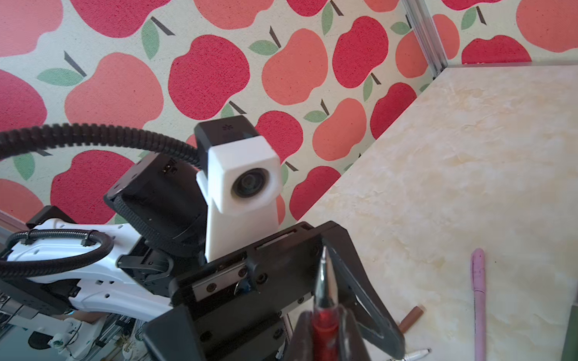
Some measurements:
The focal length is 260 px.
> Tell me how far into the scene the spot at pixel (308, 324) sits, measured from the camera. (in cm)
8.3 centimetres
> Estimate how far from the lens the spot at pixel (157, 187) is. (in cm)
20.9 centimetres
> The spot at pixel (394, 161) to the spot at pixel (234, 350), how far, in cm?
53.1 centimetres
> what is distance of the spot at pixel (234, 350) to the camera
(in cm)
17.1 centimetres
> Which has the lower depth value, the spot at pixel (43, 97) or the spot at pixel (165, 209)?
The spot at pixel (165, 209)
